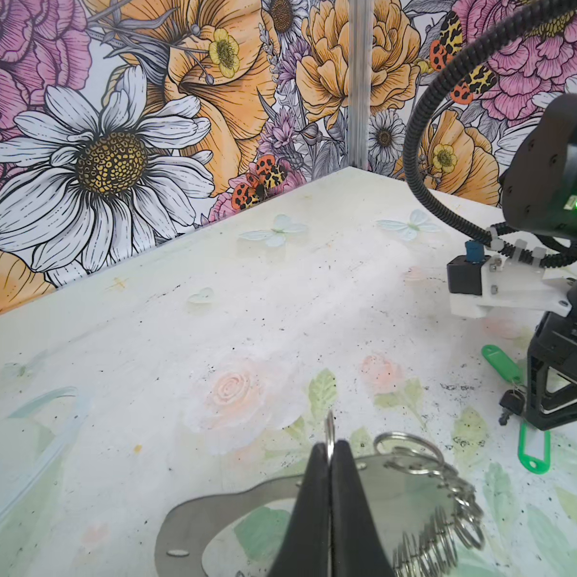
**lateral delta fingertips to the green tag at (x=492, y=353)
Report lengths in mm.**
173 mm to the right, more or less.

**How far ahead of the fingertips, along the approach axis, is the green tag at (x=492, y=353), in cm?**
21.7 cm in the pointing direction.

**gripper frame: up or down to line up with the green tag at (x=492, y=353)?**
It's down.

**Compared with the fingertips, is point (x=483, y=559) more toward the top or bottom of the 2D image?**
Point (x=483, y=559) is closer to the bottom edge than the fingertips.

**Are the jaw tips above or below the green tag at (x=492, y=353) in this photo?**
The jaw tips appear below the green tag at (x=492, y=353) in the photo.

